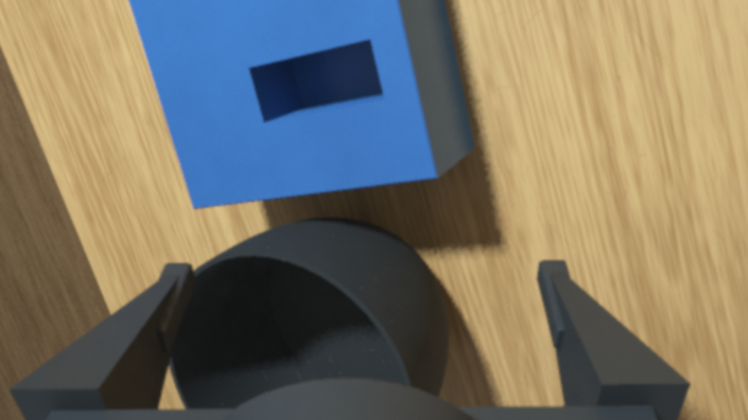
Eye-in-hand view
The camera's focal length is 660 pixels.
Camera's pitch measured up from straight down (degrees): 32 degrees
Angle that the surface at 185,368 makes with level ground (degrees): 90 degrees
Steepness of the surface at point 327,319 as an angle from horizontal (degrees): 0 degrees
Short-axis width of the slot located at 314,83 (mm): 20 millimeters
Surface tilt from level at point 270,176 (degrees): 0 degrees
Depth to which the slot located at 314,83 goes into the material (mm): 28 millimeters
